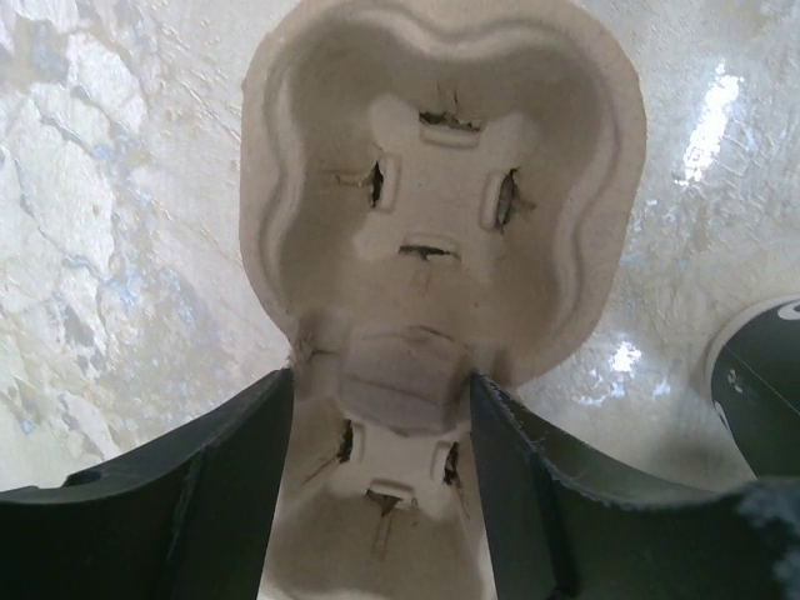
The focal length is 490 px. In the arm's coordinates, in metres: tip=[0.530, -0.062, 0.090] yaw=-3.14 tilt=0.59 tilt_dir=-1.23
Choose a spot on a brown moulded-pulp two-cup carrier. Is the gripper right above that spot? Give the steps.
Brown moulded-pulp two-cup carrier: pixel (443, 150)
Where the gripper would land: (381, 384)
Error right in the picture ~ 0.012 m
Error up in the picture ~ 0.069 m
Picture right, in the arm's axes = (cos(yaw), sin(yaw)) = (cos(-3.14), sin(-3.14)) = (-1.000, -0.002)
Picture up, in the arm's axes = (-sin(yaw), cos(yaw)) = (0.002, -1.000)
Move = error right * picture right + error up * picture up = 0.012 * (-1.000, -0.002) + 0.069 * (0.002, -1.000) = (-0.012, -0.069) m
New position = tip + move = (0.530, -0.062) + (-0.012, -0.069) = (0.518, -0.131) m
Distance to move = sqrt((-0.012)**2 + (-0.069)**2) = 0.070 m
Lined up (within 0.02 m)? 0.070 >= 0.02, so no
